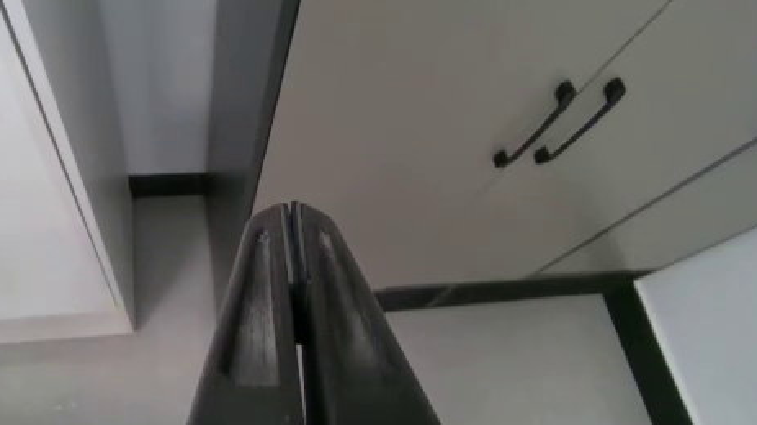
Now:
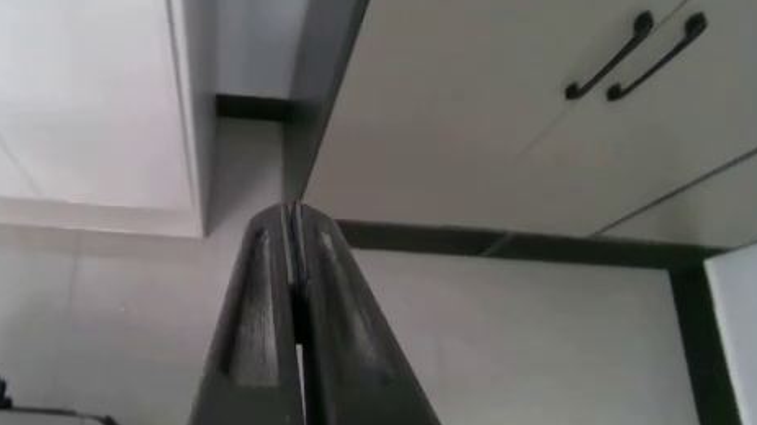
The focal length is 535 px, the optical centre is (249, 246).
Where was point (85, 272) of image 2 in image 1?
[3, 391]
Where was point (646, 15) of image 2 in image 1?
[566, 84]
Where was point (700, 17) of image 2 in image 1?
[618, 82]
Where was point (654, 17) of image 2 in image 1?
[574, 85]
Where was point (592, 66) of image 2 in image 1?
[519, 136]
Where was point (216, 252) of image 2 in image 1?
[153, 342]
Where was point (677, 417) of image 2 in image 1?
out of view
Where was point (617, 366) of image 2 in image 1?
[573, 400]
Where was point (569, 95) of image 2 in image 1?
[498, 163]
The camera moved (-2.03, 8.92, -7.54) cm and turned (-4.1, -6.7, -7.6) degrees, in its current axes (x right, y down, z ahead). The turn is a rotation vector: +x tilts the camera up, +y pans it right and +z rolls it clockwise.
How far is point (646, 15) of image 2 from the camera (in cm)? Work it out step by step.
In image 1: (566, 84)
Lens distortion: too large to triangulate
Estimated depth ≈ 52.1 cm
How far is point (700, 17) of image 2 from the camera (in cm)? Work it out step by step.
In image 1: (618, 82)
Lens distortion: too large to triangulate
Estimated depth ≈ 52.4 cm
